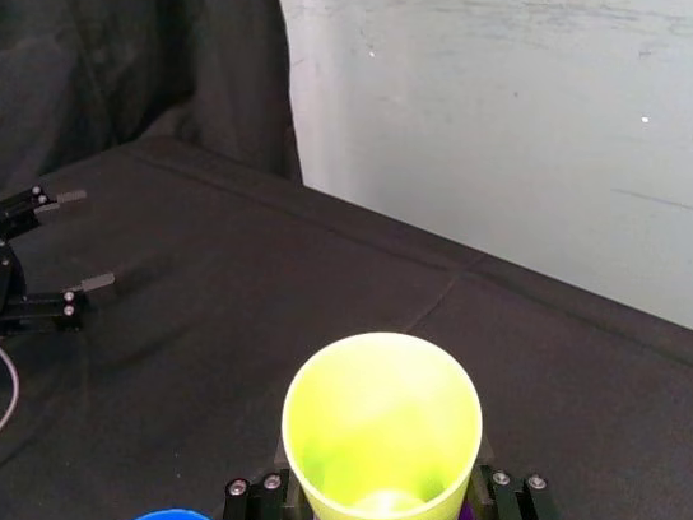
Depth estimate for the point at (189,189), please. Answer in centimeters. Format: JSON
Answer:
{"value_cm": 62.2}
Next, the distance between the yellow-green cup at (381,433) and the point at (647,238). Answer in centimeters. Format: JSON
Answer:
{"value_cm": 56.7}
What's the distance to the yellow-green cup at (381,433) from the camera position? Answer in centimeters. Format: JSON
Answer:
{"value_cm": 17.7}
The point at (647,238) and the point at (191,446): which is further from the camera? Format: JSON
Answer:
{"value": "point at (647,238)"}
